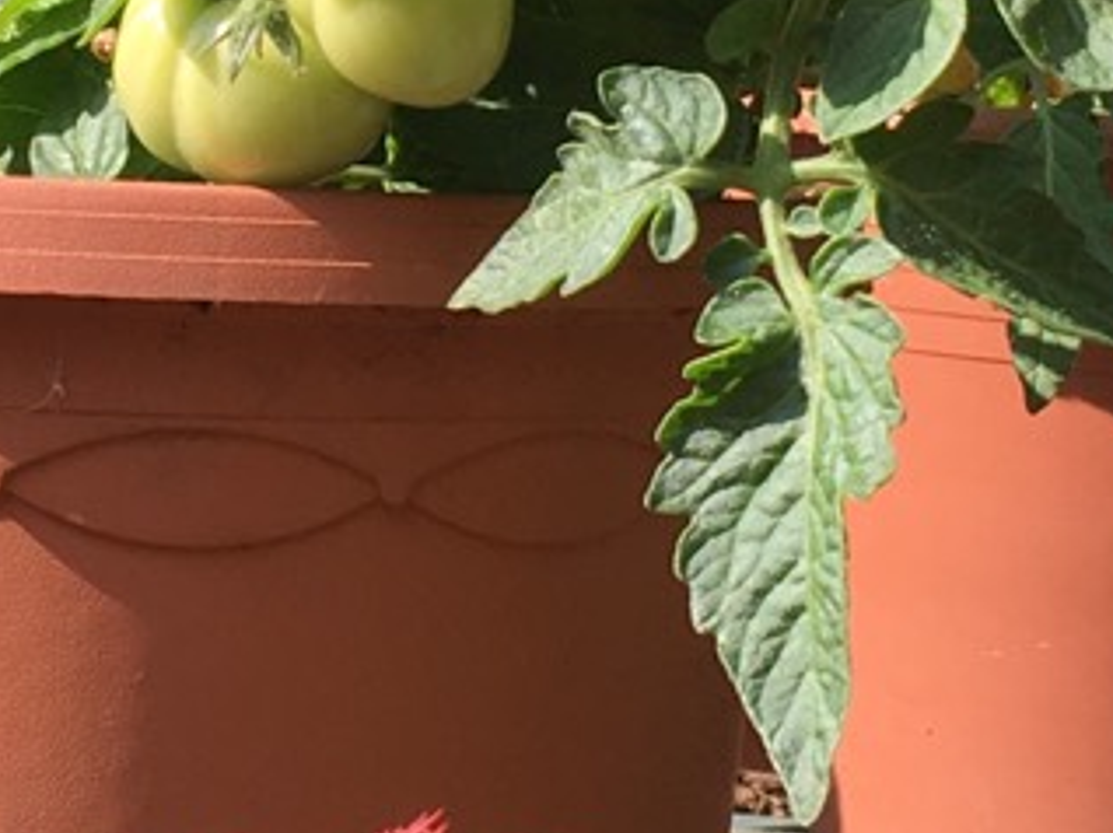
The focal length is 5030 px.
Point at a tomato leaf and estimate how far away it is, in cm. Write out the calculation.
Position in the image: (785, 495)
Opposite edges: (799, 817), (820, 250)
Apparent size = sqrt((820 - 799)**2 + (817 - 250)**2) = 567 px
Actual size ~ 10.2 cm
Distance = focal length * actual size / apparent size = 5030 * 10.2 / 567 = 90.5 cm
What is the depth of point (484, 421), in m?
1.004
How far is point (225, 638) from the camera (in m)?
0.986
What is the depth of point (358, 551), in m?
0.994
